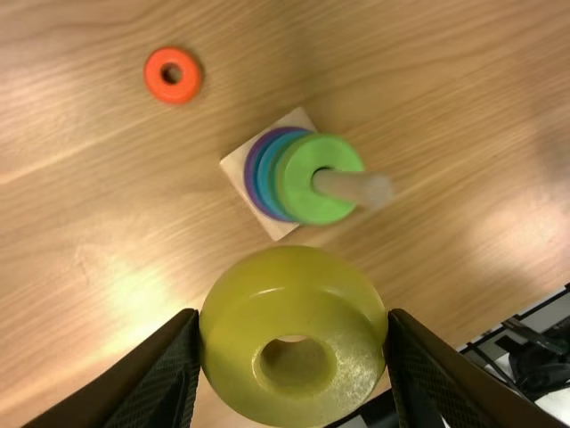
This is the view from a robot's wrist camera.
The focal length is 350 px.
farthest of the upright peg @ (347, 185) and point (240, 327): The upright peg @ (347, 185).
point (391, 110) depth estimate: 13.0 in.
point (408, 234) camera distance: 13.8 in.
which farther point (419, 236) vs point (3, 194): Point (419, 236).
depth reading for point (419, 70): 13.0 in.
